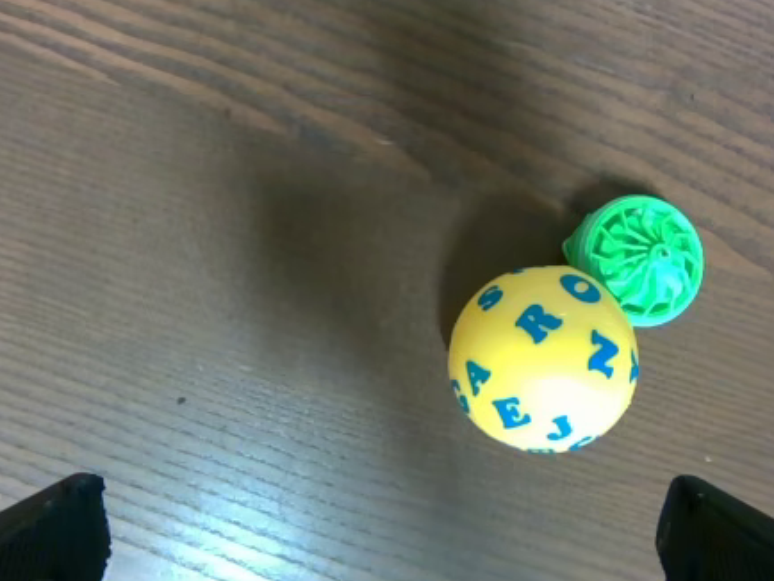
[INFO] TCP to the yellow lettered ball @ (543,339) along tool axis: 8.7 centimetres
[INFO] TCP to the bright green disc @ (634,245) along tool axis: 13.6 centimetres
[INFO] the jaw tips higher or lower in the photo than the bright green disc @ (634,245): lower
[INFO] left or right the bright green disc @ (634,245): right
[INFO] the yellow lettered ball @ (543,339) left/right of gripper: right
